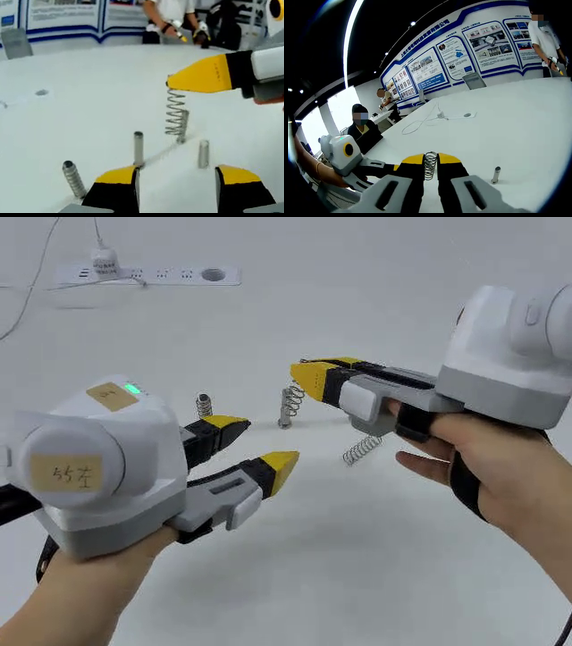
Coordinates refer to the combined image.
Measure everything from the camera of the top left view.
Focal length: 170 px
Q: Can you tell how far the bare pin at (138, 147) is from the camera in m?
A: 0.21
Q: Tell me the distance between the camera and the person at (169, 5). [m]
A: 1.28
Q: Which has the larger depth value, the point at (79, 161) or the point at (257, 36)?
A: point at (257, 36)
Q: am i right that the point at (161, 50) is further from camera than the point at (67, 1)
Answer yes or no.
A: No
